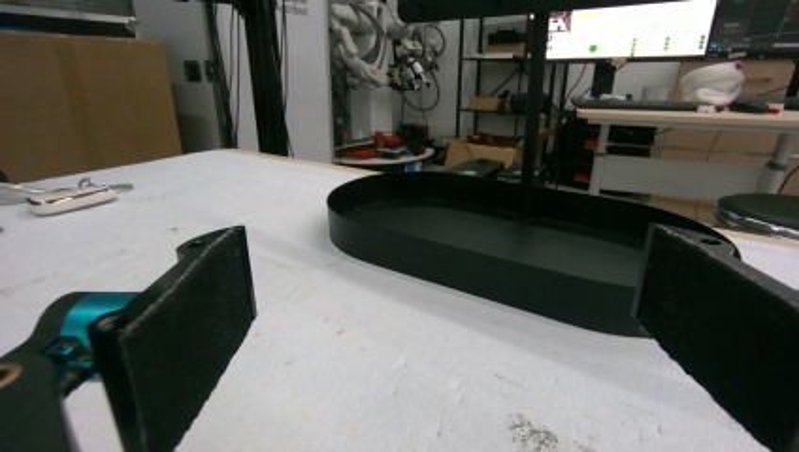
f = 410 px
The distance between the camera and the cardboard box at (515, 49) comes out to two hundred eighty-eight centimetres.
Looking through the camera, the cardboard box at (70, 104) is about one hundred sixty-five centimetres away.
